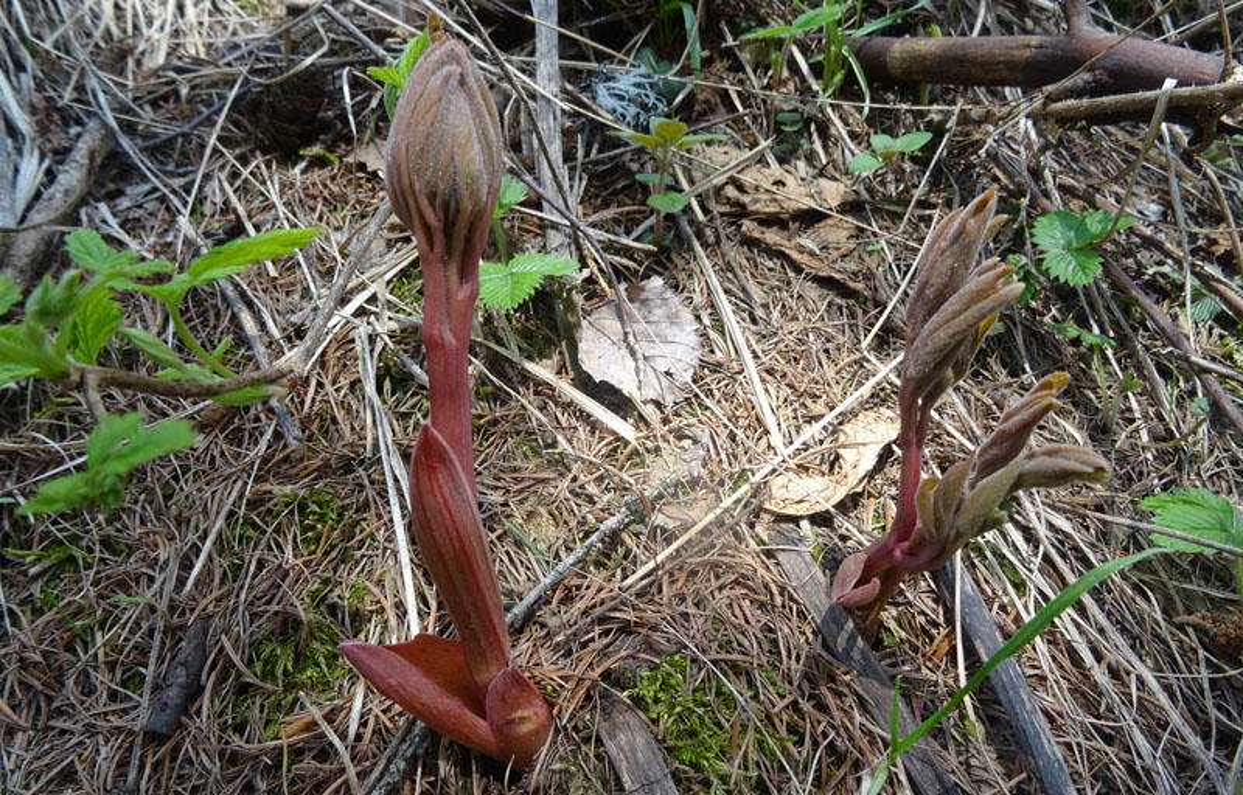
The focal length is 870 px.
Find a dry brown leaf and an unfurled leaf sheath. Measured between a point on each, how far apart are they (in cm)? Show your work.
Dry brown leaf: pixel (842, 474), depth ≈ 25.0 cm
Unfurled leaf sheath: pixel (459, 556), depth ≈ 18.1 cm
Gap in the image plane ≈ 9.8 cm
Depth gap = 25.0 − 18.1 = 6.9 cm
Distance = √(gap in the image plane² + depth gap²) = √(9.8² + 6.9²) = 12.0 cm
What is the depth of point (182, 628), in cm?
22.6
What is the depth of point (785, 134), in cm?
31.9
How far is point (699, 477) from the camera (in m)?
0.249
